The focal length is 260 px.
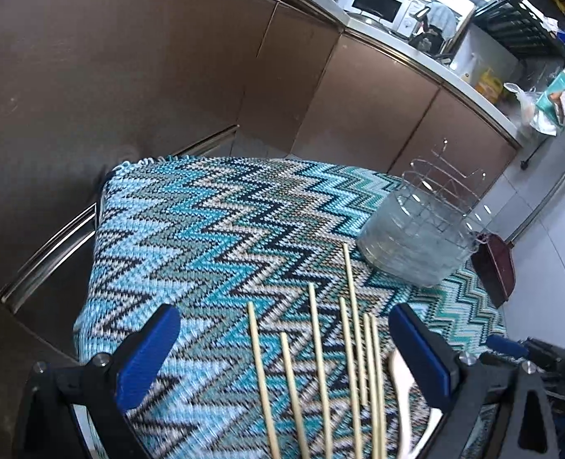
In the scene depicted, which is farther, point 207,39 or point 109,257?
point 207,39

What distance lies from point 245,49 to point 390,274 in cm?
45.3

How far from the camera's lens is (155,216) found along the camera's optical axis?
0.26 meters

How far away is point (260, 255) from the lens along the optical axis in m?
0.27

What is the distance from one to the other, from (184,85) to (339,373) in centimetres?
41.5

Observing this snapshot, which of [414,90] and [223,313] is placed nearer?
[223,313]

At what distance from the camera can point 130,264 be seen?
21.1 cm

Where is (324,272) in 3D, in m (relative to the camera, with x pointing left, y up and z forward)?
(-0.047, -0.048, 0.280)

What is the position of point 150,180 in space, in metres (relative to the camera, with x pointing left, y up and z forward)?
(0.167, 0.062, 0.287)

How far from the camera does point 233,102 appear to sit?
0.48 m

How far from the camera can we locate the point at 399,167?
40.30 inches

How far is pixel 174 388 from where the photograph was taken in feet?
0.51

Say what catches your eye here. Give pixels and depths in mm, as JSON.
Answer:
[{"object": "chopsticks", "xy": [322, 375], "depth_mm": 196}]

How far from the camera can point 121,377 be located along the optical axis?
0.06m

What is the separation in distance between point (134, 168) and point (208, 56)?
0.678 ft

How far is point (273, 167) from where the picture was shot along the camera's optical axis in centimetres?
37.7

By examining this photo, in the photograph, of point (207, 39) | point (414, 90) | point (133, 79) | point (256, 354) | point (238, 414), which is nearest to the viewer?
point (238, 414)

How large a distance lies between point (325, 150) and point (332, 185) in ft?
2.62
